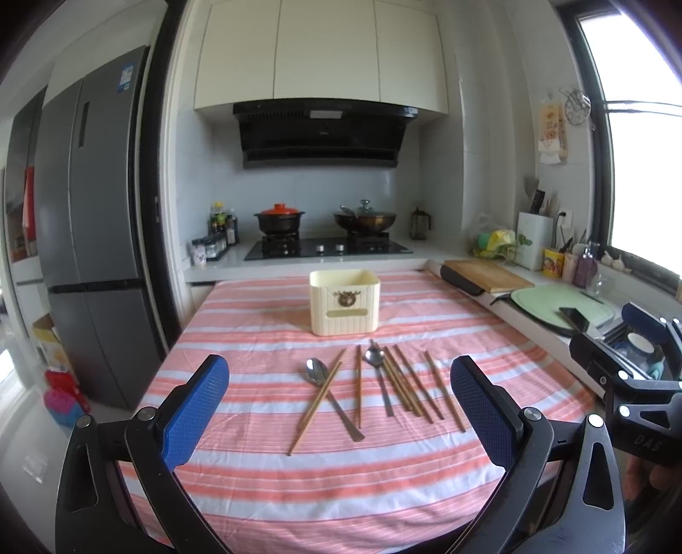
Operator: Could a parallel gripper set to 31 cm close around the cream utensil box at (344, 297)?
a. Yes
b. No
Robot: a. Yes
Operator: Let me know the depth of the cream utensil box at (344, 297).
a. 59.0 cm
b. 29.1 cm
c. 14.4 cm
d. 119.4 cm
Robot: a. 59.0 cm
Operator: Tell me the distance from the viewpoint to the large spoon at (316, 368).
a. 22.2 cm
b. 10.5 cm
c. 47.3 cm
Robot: c. 47.3 cm
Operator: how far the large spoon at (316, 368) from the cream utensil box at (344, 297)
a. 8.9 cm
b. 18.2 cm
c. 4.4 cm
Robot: b. 18.2 cm
